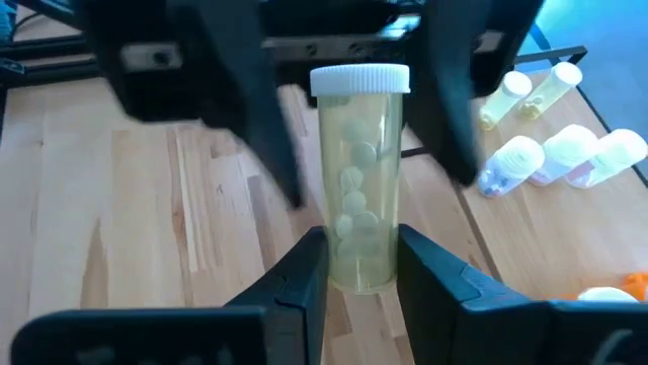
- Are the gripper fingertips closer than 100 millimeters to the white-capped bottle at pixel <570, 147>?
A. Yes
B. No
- B. No
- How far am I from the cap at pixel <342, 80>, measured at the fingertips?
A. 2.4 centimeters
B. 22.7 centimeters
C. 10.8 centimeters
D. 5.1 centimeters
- D. 5.1 centimeters
